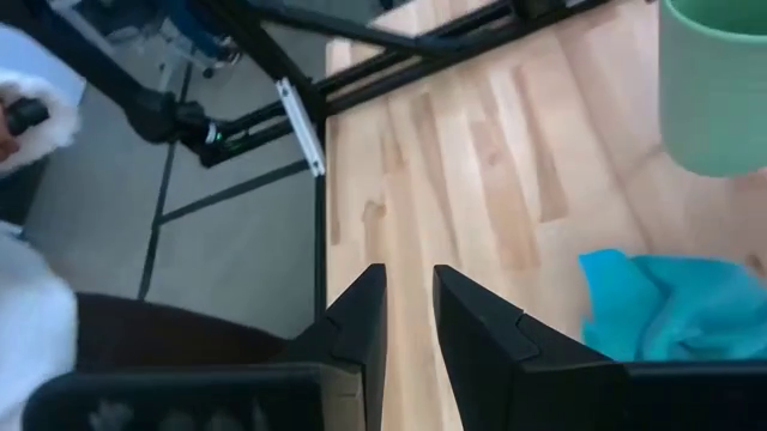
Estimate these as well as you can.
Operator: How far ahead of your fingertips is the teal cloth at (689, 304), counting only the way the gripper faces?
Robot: Roughly 154mm.
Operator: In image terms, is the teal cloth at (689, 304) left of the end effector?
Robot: Nope.
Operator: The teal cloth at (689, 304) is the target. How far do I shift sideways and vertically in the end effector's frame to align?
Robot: Right 222mm, then down 112mm.
